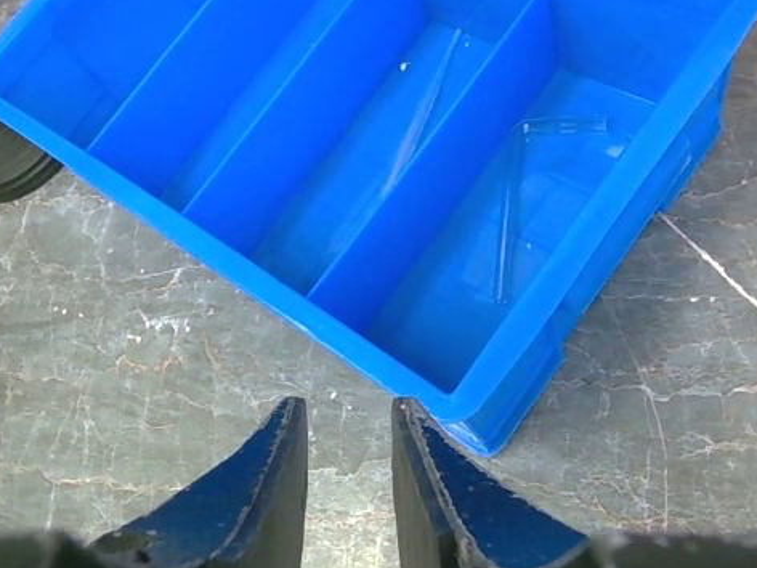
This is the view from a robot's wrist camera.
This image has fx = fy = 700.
Q1. Along the gripper's axis, how far is the clamp stand @ (2, 167) ahead of the jaws? Report lengths in cm.
A1. 28.8cm

Q2. Estimate the left/right move needed to align the gripper with the clamp stand @ (2, 167). Report lengths in cm.
A2. 23.1cm left

